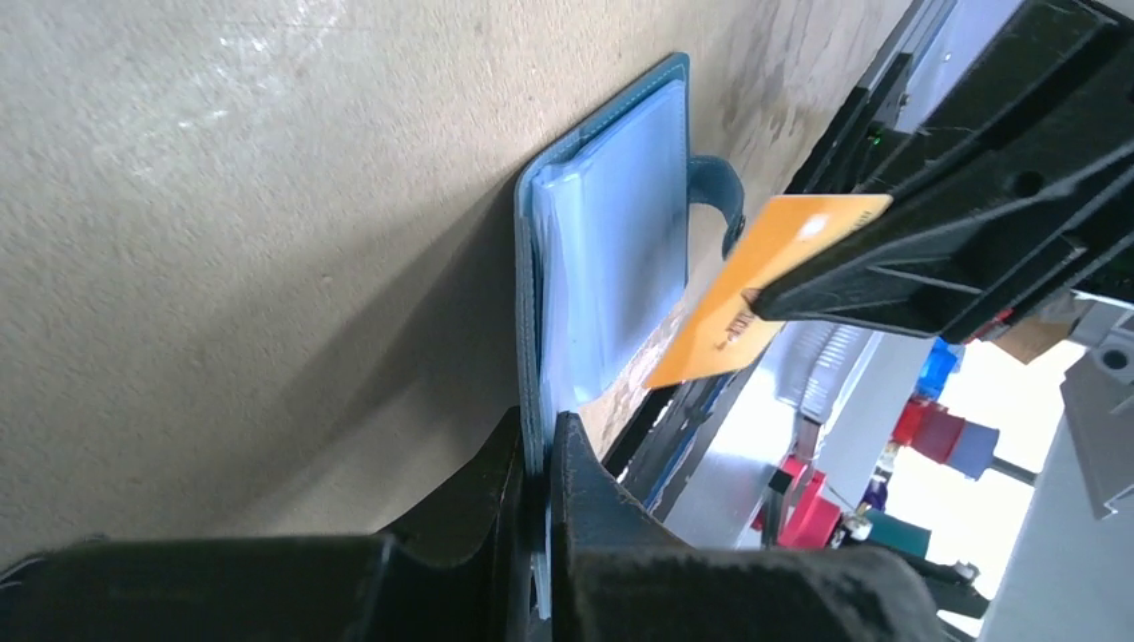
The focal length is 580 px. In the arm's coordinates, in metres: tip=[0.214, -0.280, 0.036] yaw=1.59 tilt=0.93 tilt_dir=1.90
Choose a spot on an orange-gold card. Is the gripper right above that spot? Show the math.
Orange-gold card: pixel (801, 226)
Going straight down, the gripper lands at: (464, 374)
Error right in the picture ~ 0.075 m
Error up in the picture ~ 0.037 m
Picture right, in the arm's axes = (cos(yaw), sin(yaw)) = (cos(1.59), sin(1.59)) = (-0.019, 1.000)
Picture up, in the arm's axes = (-sin(yaw), cos(yaw)) = (-1.000, -0.019)
Move = error right * picture right + error up * picture up = 0.075 * (-0.019, 1.000) + 0.037 * (-1.000, -0.019) = (-0.038, 0.074) m
Target = tip + move = (0.214, -0.280) + (-0.038, 0.074) = (0.176, -0.206) m
Length of the move = sqrt((-0.038)**2 + 0.074**2) = 0.083 m
Lined up (within 0.02 m)? 0.083 >= 0.02, so no
